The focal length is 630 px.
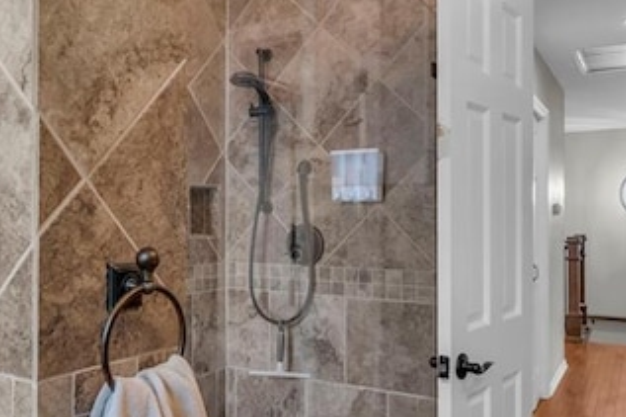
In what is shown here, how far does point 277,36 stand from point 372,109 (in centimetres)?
43

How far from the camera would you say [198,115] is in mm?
2017

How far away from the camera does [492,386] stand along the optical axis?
1902 millimetres

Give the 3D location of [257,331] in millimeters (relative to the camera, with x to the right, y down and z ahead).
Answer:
(-207, 450, 2278)

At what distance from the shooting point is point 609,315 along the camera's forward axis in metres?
8.30

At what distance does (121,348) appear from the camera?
0.83 metres

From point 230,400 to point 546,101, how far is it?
3560mm

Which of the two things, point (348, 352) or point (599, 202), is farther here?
point (599, 202)

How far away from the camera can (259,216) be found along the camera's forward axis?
2281 mm

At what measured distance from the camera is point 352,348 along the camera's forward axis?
88.2 inches

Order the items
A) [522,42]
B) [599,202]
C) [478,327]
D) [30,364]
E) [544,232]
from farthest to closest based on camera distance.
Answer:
[599,202]
[544,232]
[522,42]
[478,327]
[30,364]

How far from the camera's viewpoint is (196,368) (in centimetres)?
200

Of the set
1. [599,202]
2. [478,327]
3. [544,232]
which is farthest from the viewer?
[599,202]

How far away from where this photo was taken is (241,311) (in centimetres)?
227

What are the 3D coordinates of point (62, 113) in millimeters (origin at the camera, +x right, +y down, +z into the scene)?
(-308, -116, 749)

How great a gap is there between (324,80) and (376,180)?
0.41 meters

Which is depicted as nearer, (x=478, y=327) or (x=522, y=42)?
(x=478, y=327)

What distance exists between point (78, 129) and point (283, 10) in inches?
65.0

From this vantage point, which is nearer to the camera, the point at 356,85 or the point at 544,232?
the point at 356,85

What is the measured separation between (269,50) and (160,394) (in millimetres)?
1661

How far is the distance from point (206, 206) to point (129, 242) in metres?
1.30

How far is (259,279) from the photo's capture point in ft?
7.52

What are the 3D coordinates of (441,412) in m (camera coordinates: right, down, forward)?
(0.34, 0.55, 1.73)
